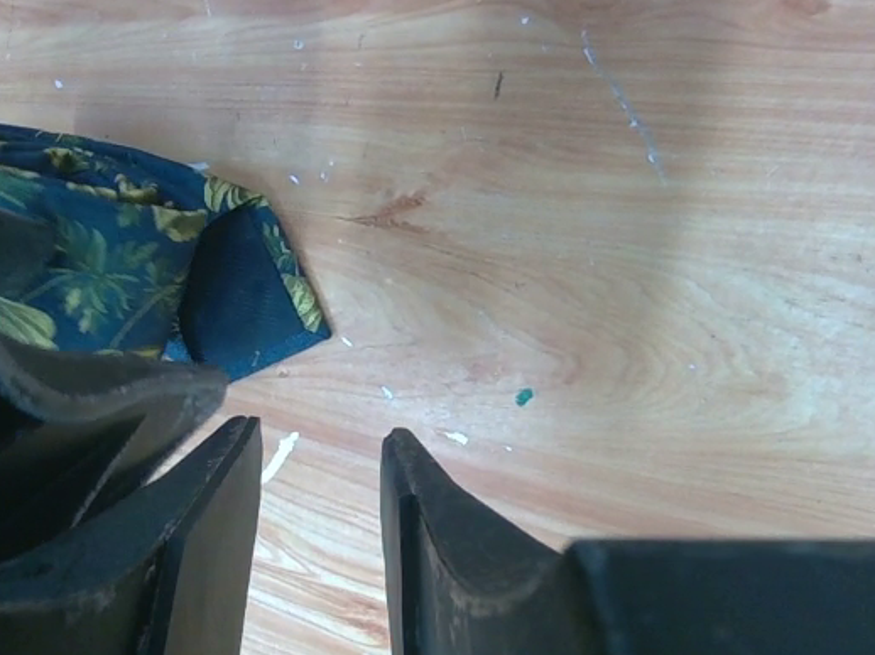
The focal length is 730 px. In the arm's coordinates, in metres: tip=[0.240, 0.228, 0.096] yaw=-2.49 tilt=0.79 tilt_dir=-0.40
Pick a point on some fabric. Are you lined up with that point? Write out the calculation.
Fabric: at (171, 282)
Going straight down, the gripper lands at: (450, 356)
Error right in the image ~ -0.081 m
Error up in the image ~ 0.022 m
Image right, in the arm's axes = (cos(yaw), sin(yaw)) = (cos(-2.49), sin(-2.49)) = (-0.795, -0.606)
Image up, in the arm's axes = (-sin(yaw), cos(yaw)) = (0.606, -0.795)
Move = error right * image right + error up * image up = -0.081 * (-0.795, -0.606) + 0.022 * (0.606, -0.795) = (0.078, 0.032) m
New position = tip + move = (0.240, 0.228) + (0.078, 0.032) = (0.318, 0.260) m
Length of the move = sqrt(0.078**2 + 0.032**2) = 0.084 m
Lined up (within 0.02 m)? 0.084 >= 0.02, so no
